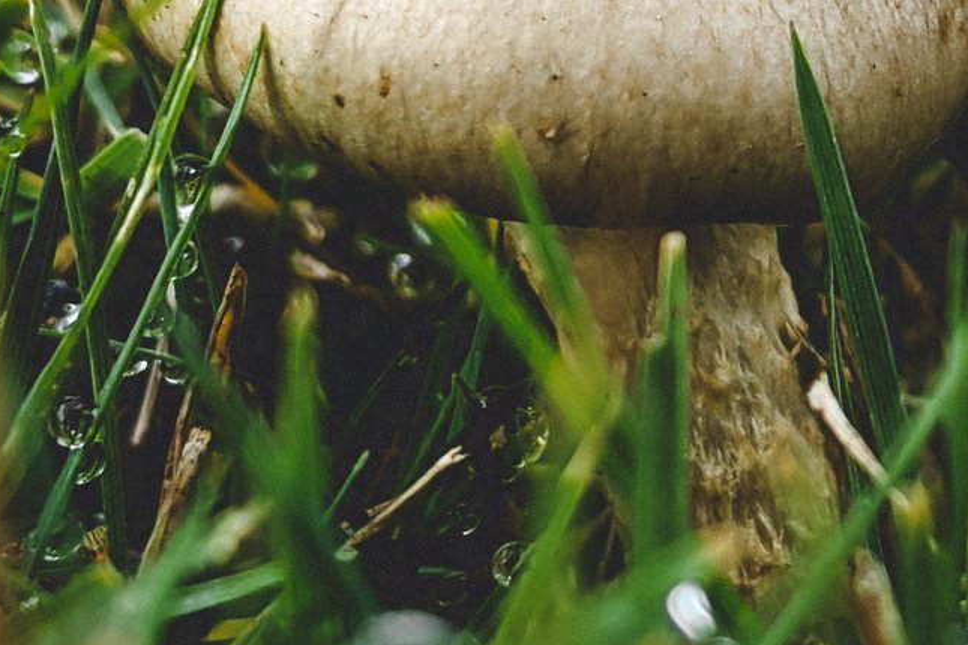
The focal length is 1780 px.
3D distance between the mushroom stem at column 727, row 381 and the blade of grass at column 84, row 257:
1.8 in
